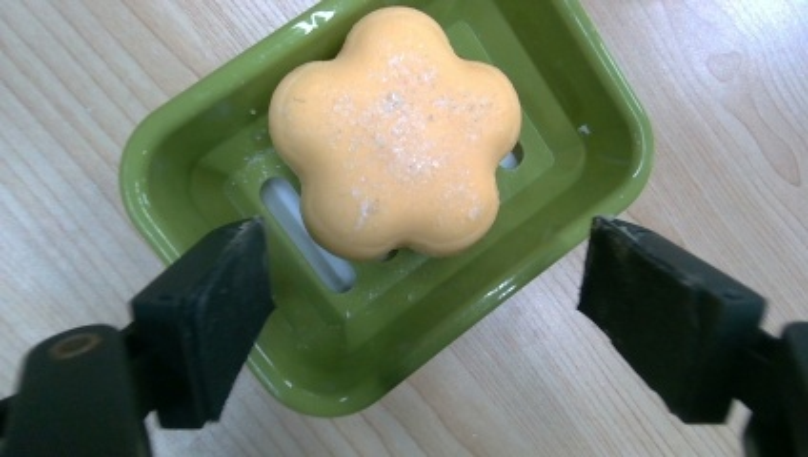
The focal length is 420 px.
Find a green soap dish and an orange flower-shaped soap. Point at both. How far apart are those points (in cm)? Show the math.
Green soap dish: pixel (151, 162), depth: about 9.6 cm
Orange flower-shaped soap: pixel (397, 130), depth: about 7.9 cm
Difference in the image plane: about 5.7 cm
Depth difference = 9.6 - 7.9 = 1.7 cm
Total distance = sqrt(difference in the image plane^2 + depth difference^2) = sqrt(5.7^2 + 1.7^2) = 5.9 cm
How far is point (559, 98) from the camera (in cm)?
11.9
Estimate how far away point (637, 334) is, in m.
0.074
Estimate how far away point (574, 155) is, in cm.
12.2
